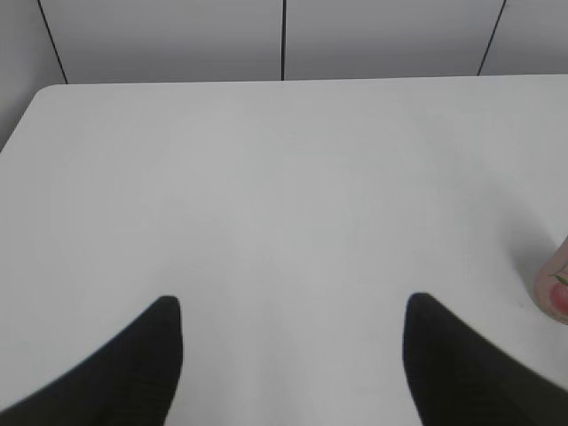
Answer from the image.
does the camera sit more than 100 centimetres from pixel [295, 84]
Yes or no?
No
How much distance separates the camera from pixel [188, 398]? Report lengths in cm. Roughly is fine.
34 centimetres
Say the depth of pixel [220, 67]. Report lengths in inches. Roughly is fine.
30 inches
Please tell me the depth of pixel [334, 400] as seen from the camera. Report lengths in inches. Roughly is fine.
14 inches
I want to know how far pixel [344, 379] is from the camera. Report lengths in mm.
360 millimetres
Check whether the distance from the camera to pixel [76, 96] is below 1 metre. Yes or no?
Yes
